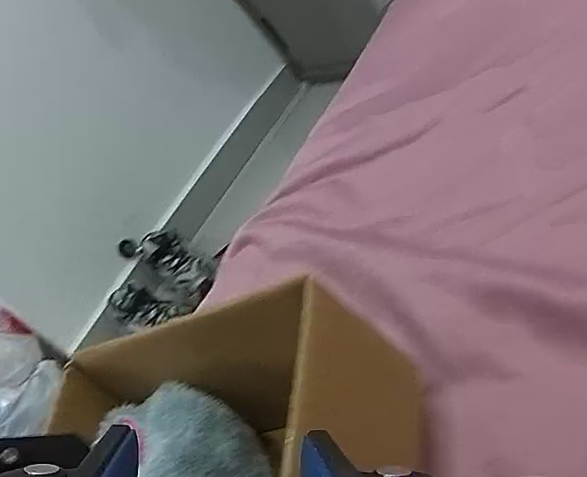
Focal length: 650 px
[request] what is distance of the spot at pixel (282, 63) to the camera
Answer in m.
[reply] Roughly 1.67 m from the viewpoint.
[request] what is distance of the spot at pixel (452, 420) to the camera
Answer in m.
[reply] I'd say 0.27 m.
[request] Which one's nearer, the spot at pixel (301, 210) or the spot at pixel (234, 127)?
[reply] It looks like the spot at pixel (301, 210) is nearer.
